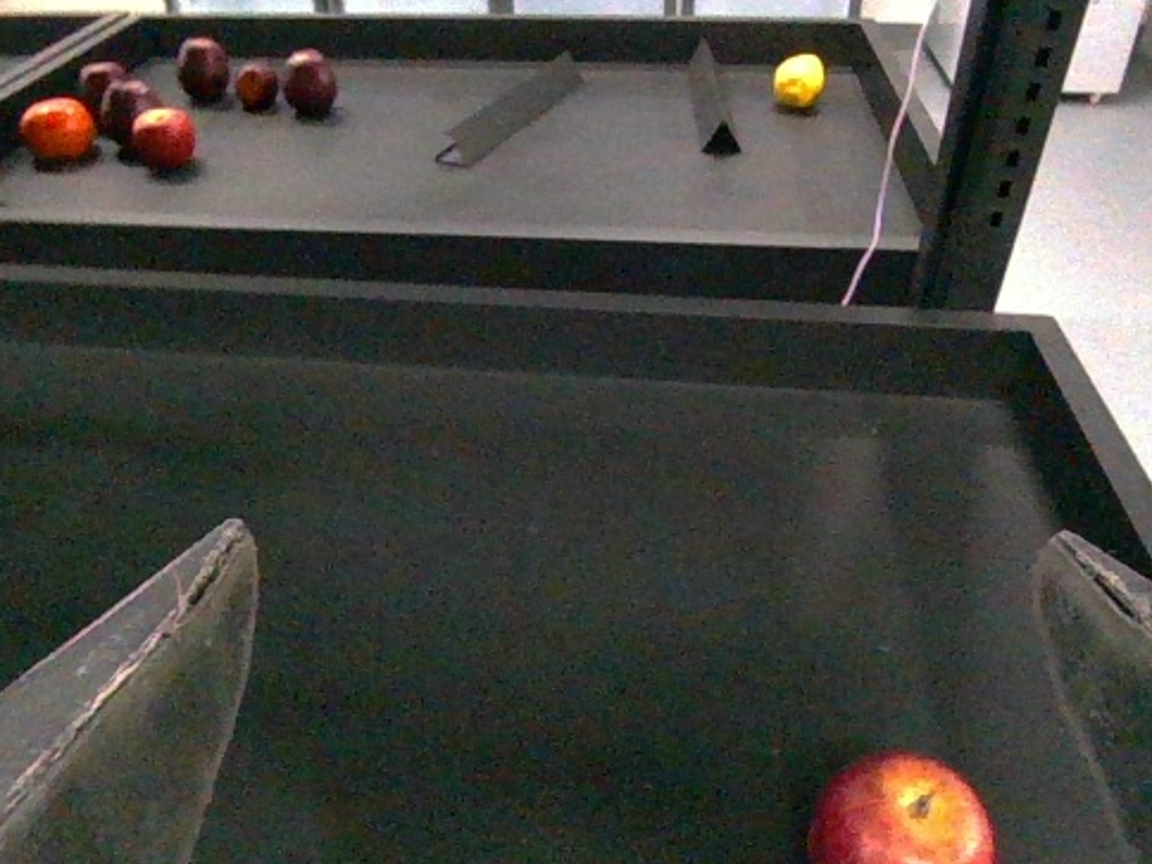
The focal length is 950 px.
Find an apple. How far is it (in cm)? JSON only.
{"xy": [903, 839], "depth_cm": 41.1}
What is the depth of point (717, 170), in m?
1.165
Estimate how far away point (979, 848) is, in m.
0.410
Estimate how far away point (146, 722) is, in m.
0.077
